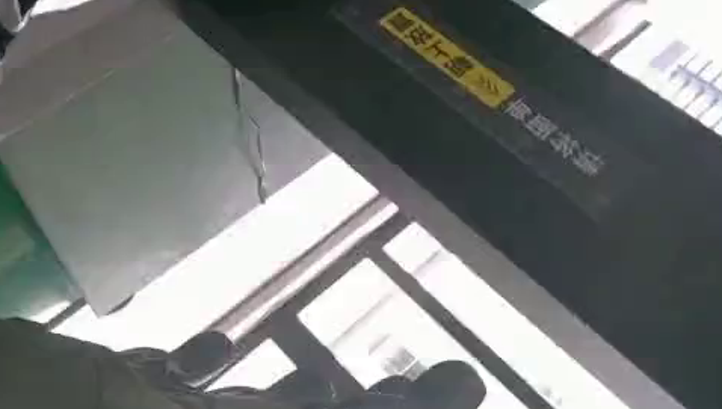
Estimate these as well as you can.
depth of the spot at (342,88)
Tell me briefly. Depth: 376 mm.
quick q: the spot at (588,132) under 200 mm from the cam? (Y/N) N
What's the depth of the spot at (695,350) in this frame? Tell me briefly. Around 306 mm.
